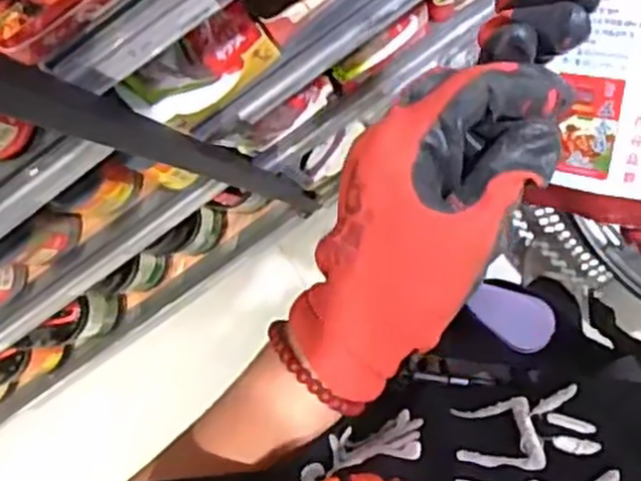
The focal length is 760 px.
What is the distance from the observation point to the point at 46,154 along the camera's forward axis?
0.607 metres

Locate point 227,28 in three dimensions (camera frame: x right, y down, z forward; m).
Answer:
(-0.082, -0.189, 0.681)

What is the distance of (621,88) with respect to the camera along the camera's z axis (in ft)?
1.004

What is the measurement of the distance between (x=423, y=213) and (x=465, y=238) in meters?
0.019

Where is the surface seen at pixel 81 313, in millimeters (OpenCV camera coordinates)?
(-347, 107, 1125)

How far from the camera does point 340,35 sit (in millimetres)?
756

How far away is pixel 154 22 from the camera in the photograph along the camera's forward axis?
503 mm

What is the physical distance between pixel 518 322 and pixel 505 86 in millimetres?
175

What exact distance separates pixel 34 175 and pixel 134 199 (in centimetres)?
29.0

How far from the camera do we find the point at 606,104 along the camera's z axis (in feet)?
1.022

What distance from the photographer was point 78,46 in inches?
19.56

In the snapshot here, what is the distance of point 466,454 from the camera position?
27.7cm

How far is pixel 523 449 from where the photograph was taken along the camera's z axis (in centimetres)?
27.7

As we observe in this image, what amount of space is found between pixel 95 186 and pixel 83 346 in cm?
49.6

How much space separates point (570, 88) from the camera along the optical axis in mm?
309

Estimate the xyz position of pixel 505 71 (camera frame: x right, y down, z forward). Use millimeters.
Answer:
(73, -66, 294)
